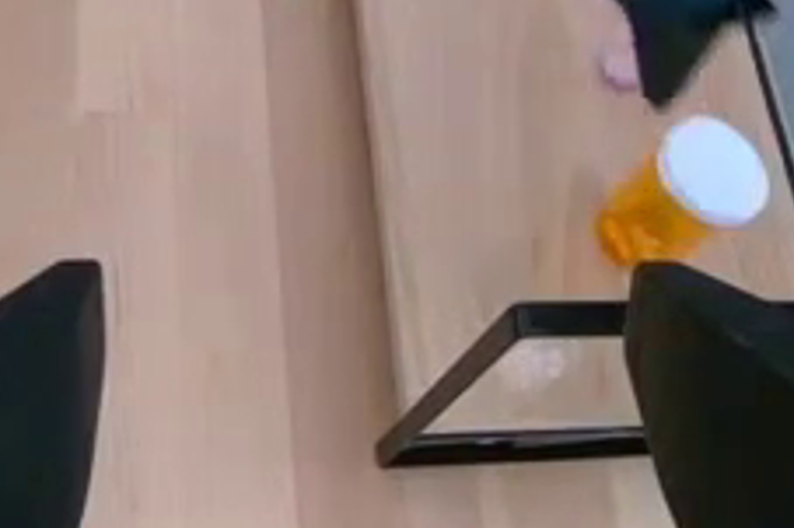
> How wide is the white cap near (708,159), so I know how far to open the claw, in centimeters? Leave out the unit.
4.6
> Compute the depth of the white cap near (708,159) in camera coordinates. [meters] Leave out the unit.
0.444
